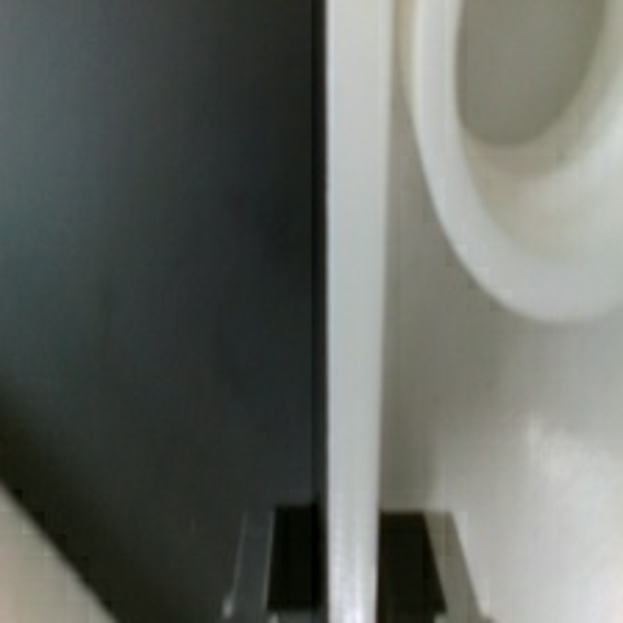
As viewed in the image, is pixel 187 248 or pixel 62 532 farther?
pixel 62 532

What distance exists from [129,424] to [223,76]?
60 mm

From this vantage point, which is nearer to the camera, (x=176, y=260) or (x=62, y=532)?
(x=176, y=260)

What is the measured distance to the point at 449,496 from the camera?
0.084 m

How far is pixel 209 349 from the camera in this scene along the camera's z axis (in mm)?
107

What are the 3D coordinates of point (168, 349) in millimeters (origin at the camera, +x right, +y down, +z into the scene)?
(-37, 6, 110)

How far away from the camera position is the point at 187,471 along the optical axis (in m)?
0.117

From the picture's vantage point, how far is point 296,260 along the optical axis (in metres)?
0.098

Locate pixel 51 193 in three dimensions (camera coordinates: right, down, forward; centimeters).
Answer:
(-6.4, -1.5, 10.6)

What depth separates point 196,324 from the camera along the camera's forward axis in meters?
0.106

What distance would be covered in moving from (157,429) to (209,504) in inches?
0.71

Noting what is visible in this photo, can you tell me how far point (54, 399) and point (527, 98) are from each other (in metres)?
0.120

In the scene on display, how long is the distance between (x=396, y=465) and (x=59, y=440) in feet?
0.313

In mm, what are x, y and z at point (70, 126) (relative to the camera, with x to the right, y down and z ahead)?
(-56, -23, 101)

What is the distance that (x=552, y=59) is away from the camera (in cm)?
7.0

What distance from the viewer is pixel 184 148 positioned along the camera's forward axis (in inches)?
3.84

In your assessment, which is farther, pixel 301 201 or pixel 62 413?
pixel 62 413

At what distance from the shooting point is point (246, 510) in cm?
11.6

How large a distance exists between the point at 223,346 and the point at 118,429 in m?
0.036

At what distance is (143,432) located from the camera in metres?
0.117
